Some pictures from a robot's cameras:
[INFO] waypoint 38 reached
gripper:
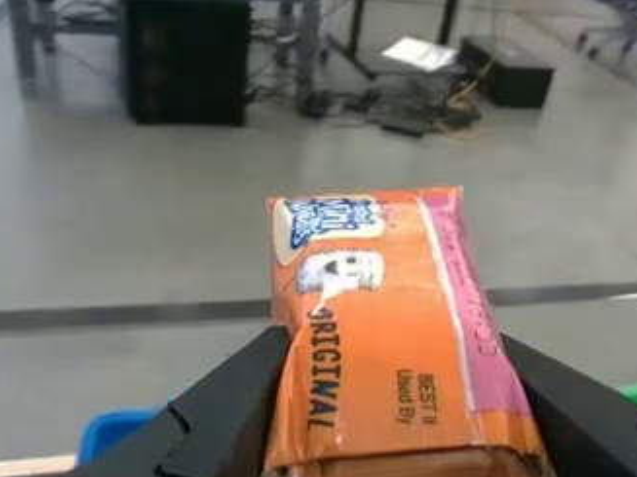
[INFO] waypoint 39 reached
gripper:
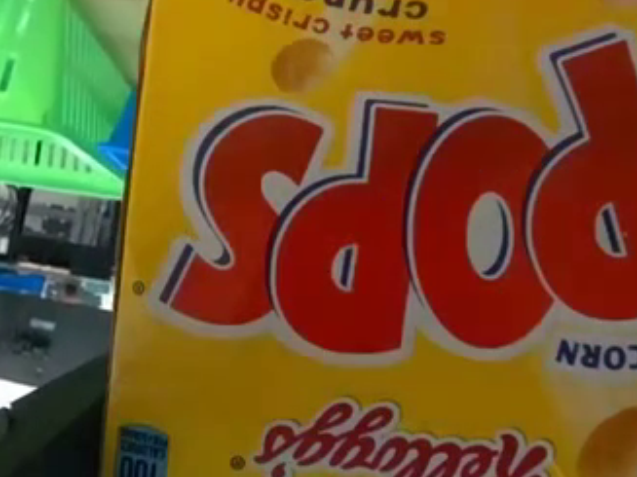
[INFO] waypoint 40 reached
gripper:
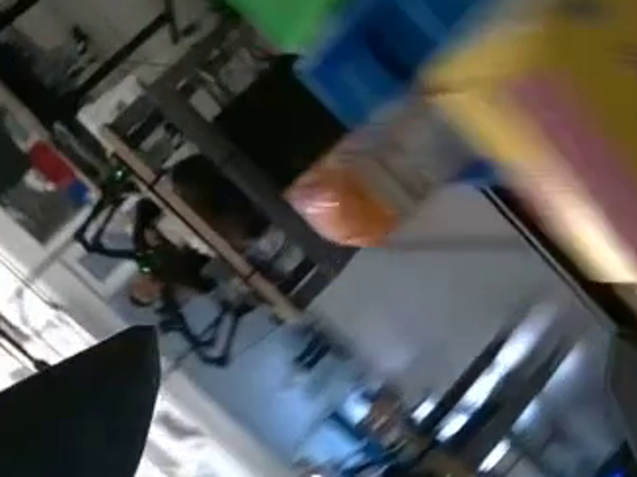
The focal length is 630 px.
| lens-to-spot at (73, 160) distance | 3.05 m. |
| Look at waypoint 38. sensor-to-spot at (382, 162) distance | 2.43 m. |
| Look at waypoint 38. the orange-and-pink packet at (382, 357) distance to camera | 0.08 m. |
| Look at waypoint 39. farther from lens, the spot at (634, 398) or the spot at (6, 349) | The spot at (6, 349). |
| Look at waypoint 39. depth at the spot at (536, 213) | 0.07 m. |
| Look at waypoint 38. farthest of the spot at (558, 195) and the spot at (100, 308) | The spot at (558, 195). |
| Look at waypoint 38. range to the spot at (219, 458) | 0.06 m. |
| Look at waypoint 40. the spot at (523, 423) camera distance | 3.23 m. |
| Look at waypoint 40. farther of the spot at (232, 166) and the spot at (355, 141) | The spot at (232, 166). |
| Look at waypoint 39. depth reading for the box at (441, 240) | 0.07 m. |
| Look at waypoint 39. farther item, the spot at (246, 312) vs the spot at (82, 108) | The spot at (82, 108). |
